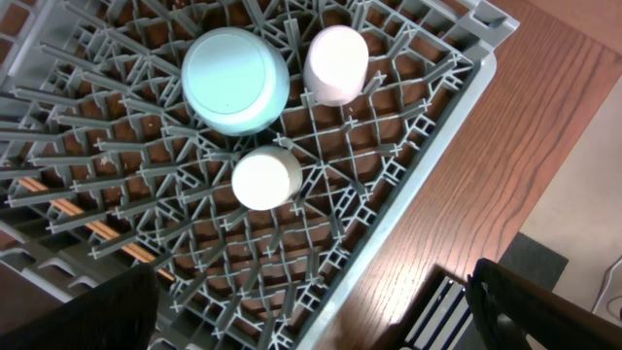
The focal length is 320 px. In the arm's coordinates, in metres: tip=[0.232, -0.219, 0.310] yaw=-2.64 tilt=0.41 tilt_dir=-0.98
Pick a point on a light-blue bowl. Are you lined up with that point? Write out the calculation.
Light-blue bowl: at (234, 68)
Going straight down, the gripper lands at: (317, 195)
Error right in the image ≈ -0.084 m
Error up in the image ≈ 0.134 m
Image right, in the arm's axes = (cos(yaw), sin(yaw)) = (cos(-2.64), sin(-2.64)) = (-0.877, -0.481)
Image up, in the arm's axes = (-sin(yaw), cos(yaw)) = (0.481, -0.877)
Move = error right · image right + error up · image up = -0.084 · (-0.877, -0.481) + 0.134 · (0.481, -0.877) = (0.138, -0.077) m
Target = tip + move = (0.232, -0.219) + (0.138, -0.077) = (0.370, -0.296) m
Length of the move = √(0.138² + (-0.077)²) = 0.158 m
Lined up (within 0.02 m)? 0.158 ≥ 0.02, so no
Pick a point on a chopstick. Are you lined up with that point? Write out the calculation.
Chopstick: at (107, 232)
Going straight down, the gripper lands at: (317, 195)
Error right in the image ≈ -0.277 m
Error up in the image ≈ -0.054 m
Image right, in the arm's axes = (cos(yaw), sin(yaw)) = (cos(-2.64), sin(-2.64)) = (-0.877, -0.481)
Image up, in the arm's axes = (-sin(yaw), cos(yaw)) = (0.481, -0.877)
Move = error right · image right + error up · image up = -0.277 · (-0.877, -0.481) + (-0.054) · (0.481, -0.877) = (0.217, 0.181) m
Target = tip + move = (0.232, -0.219) + (0.217, 0.181) = (0.449, -0.038) m
Length of the move = √(0.217² + 0.181²) = 0.283 m
Lined up (within 0.02 m)? 0.283 ≥ 0.02, so no
